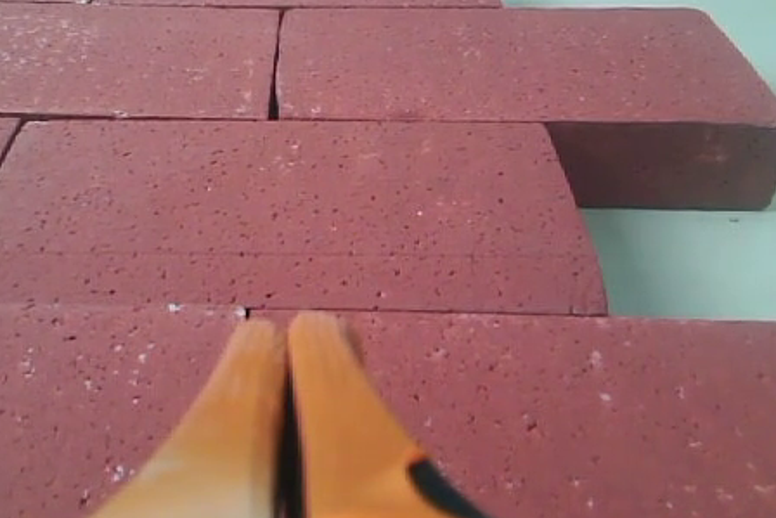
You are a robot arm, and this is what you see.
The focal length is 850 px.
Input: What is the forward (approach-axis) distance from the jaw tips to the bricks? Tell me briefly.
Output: Approx. 0.207 metres.
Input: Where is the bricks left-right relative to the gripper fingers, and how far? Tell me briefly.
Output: Something like 0.009 metres left.
